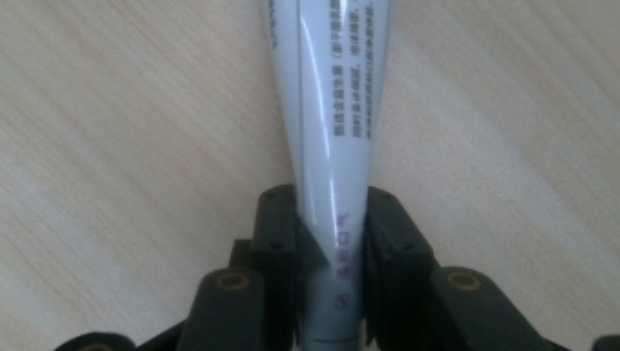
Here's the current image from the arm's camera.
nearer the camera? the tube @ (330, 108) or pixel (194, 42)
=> The tube @ (330, 108).
